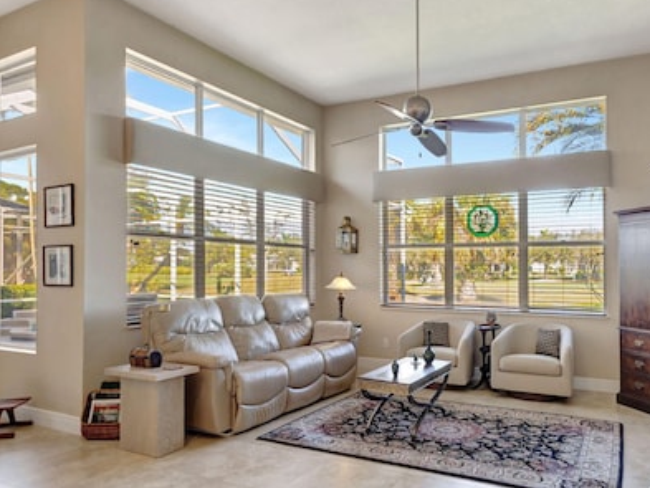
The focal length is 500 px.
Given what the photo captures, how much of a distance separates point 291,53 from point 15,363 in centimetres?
403

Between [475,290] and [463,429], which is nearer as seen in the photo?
[463,429]

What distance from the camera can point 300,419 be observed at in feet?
14.9

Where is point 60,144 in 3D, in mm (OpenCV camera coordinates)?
(-2199, -832, 4659)

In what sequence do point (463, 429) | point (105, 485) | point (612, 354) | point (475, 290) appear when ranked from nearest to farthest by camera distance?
point (105, 485), point (463, 429), point (612, 354), point (475, 290)

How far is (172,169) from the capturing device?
511 centimetres

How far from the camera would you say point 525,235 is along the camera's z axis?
18.9 ft

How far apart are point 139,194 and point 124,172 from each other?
0.80ft

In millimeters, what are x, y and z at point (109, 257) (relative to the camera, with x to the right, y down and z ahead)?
(-1801, 123, 4607)

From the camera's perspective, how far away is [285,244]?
6.67m

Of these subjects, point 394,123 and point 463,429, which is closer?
point 463,429

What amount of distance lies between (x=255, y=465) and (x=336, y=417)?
1.18m

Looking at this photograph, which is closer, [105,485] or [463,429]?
[105,485]

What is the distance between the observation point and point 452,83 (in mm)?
6234

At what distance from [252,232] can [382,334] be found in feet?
7.13

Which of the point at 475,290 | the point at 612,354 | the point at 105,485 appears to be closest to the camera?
the point at 105,485

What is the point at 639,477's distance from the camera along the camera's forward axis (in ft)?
9.69

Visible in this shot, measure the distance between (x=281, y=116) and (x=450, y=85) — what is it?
2188mm

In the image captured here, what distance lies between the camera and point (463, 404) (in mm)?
4811

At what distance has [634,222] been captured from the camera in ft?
15.1

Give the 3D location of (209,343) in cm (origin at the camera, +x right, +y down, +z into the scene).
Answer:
(-99, 88, 458)

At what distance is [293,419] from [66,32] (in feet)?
12.6

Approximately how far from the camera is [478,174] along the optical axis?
5982 millimetres
